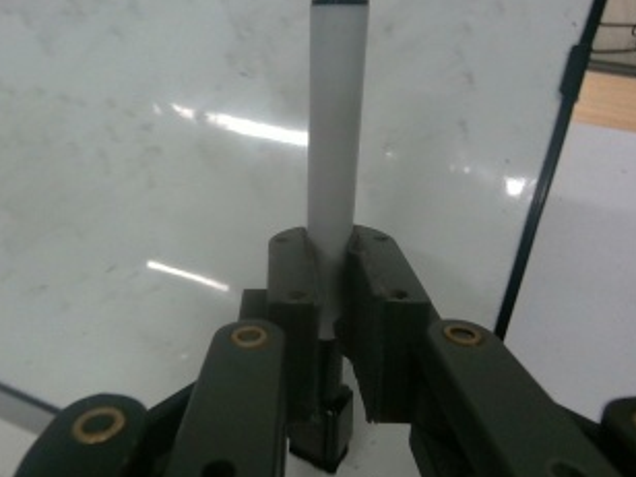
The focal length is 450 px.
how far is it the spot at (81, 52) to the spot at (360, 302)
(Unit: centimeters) Best guess: 13.1 cm.
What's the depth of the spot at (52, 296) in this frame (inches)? Somewhere near 6.0 in.
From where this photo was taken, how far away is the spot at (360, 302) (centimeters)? It's roughly 8.7 cm from the lens.
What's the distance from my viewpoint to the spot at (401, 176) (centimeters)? About 12.7 cm.
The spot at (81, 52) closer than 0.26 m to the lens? yes
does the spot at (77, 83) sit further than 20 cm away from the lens no
